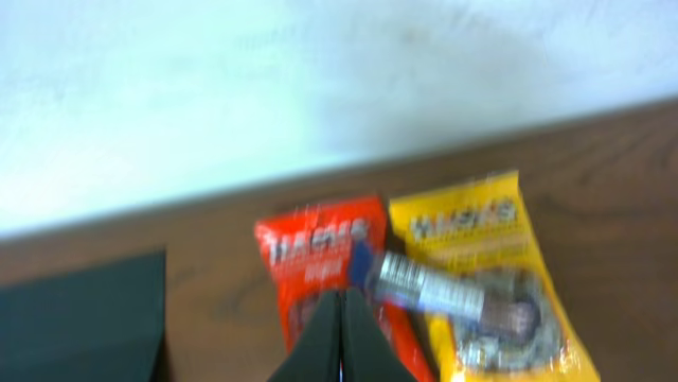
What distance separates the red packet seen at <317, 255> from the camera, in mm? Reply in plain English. The range from the camera to the red packet seen at <317, 255> is 299 mm.
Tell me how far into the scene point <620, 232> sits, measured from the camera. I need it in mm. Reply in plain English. From the lens, point <620, 232> is about 294 mm away.
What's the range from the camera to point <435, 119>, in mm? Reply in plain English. The estimated depth of point <435, 119> from the camera is 330 mm.
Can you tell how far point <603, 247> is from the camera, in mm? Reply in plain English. From the look of it, point <603, 247> is 291 mm from the camera.
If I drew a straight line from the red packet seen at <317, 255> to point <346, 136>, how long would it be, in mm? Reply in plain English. From the red packet seen at <317, 255> to point <346, 136> it is 117 mm.
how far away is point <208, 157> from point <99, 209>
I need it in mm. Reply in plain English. The actual distance between point <99, 209> and point <208, 157> is close to 140 mm.
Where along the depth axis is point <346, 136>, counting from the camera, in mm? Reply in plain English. The scene depth at point <346, 136> is 334 mm.
